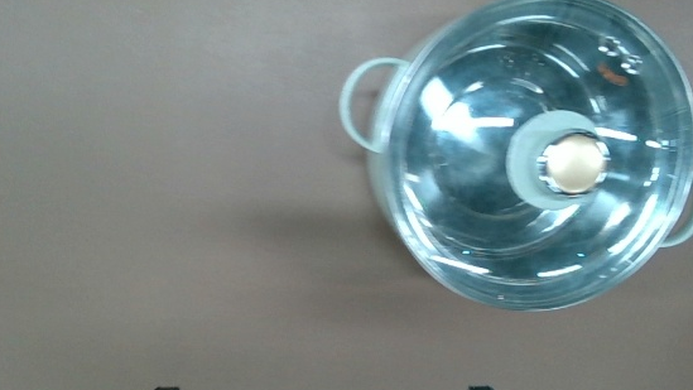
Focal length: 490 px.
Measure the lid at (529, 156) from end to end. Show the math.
True span ≈ 24.3 cm
Edge pixels: (395, 224), (685, 78)
Span in the image = √((685 − 395)² + (224 − 78)²) = 325 px
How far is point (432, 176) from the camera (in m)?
0.435
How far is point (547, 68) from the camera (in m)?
0.418
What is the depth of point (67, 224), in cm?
49.5
